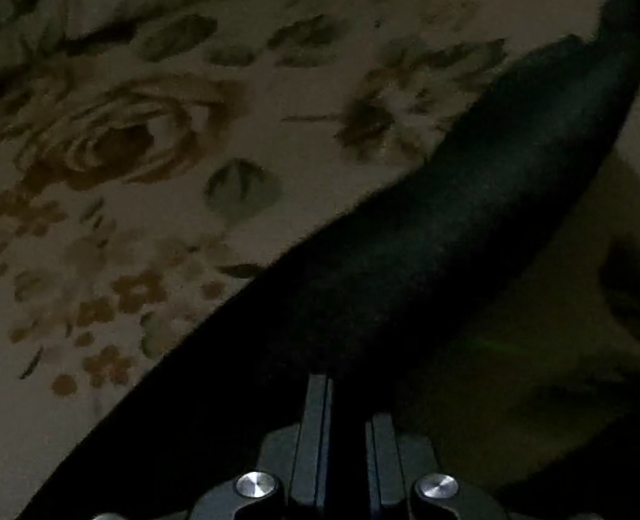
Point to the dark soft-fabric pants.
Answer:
(475, 193)

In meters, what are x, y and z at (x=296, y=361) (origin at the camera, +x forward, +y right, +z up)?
(0.153, -0.008, -0.032)

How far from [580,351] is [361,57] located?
254mm

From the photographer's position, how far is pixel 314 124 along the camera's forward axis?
300mm

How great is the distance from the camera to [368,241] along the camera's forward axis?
6.90 inches

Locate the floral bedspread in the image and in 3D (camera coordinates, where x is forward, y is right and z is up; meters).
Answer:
[55, 210], at (0.290, -0.176, 0.033)

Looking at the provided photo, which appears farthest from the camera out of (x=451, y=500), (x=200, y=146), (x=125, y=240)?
(x=200, y=146)

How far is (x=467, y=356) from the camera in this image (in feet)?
0.656

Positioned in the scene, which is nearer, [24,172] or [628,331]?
[628,331]

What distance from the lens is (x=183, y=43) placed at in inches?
15.05

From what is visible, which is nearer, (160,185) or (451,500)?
(451,500)

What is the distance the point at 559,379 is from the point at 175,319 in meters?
0.180

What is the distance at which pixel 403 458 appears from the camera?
8.6 centimetres

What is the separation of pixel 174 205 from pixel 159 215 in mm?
11

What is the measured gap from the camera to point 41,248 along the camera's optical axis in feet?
0.895

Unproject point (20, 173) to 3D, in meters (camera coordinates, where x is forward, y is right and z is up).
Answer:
(0.319, -0.230, 0.066)

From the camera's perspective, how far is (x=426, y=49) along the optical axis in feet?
1.107

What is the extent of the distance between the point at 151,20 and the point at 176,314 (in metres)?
0.332

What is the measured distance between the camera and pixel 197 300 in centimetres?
23.7
